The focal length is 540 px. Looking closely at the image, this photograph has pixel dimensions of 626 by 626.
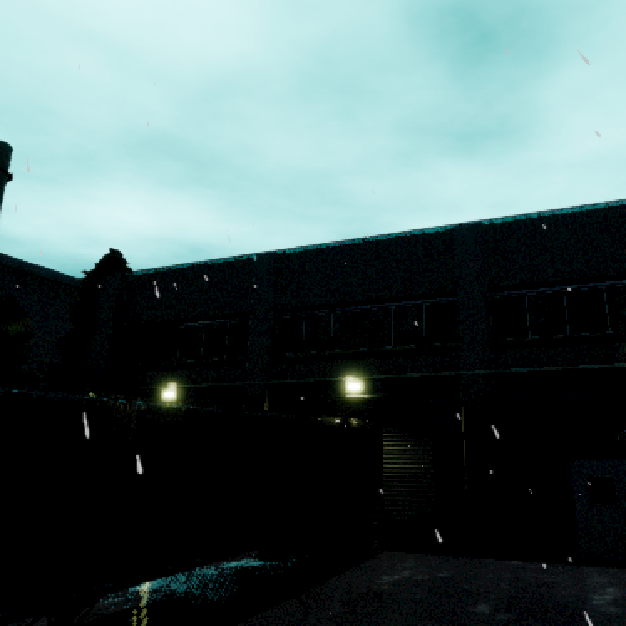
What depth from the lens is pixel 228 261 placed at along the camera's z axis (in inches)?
881

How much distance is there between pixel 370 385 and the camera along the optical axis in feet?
59.8

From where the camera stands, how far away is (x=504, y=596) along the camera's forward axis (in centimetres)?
1143

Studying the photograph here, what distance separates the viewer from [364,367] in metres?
18.5

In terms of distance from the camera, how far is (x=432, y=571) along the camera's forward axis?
45.5ft

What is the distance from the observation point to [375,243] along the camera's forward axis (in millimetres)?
19299

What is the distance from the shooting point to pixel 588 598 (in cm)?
1110

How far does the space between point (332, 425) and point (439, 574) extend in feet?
14.4

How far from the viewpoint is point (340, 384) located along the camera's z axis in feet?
61.6

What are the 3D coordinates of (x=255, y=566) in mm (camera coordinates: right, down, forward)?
(-1372, 6504, 14994)

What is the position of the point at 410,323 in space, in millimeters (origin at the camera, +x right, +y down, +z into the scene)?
(3423, 311, 18127)

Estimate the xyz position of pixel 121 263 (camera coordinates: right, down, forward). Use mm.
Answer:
(-9636, -2708, 28809)

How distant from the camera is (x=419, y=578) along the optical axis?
13226 millimetres
